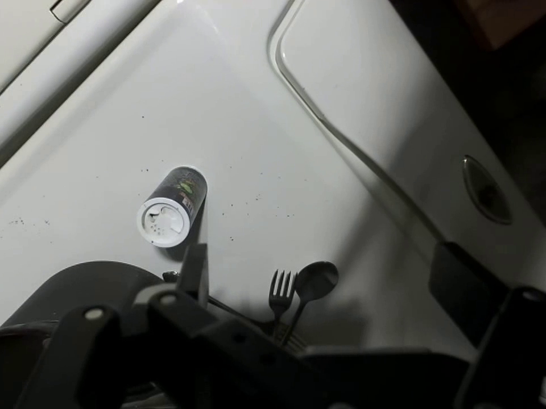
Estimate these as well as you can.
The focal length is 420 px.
Estimate depth: the silver metal fork located at (282, 292). Report lengths in inches. 17.2 inches
How much distance separates the camera from the small cylindrical shaker located at (163, 224) in inches? 12.4 inches
How far is the silver metal spoon located at (316, 283) from me, looking through this camera in inches? 16.9 inches
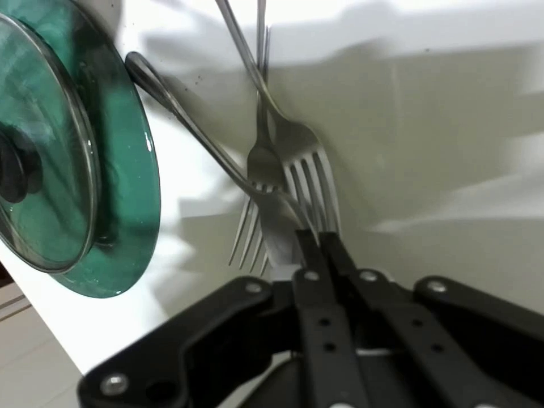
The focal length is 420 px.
Estimate depth: the spot at pixel (289, 186). Report lengths in inches. 7.5 inches
How much distance separates the camera from the green lid located at (127, 227) in inches? 10.9 inches
How far is the spot at pixel (50, 203) from me, looking through this camera in inches? 11.7 inches
